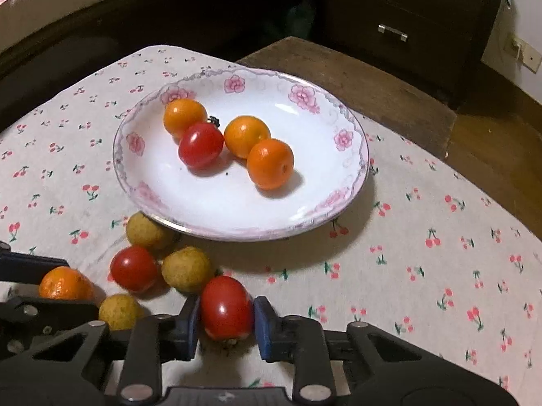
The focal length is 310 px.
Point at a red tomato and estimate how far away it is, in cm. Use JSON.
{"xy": [224, 307], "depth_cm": 13.3}
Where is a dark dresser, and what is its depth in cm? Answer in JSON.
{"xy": [397, 11], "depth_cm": 58.6}
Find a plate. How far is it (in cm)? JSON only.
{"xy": [141, 144], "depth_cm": 22.3}
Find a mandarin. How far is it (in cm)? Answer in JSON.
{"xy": [61, 283], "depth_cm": 15.1}
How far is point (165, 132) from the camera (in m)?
0.24
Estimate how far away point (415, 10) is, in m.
0.55
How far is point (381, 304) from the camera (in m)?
0.17
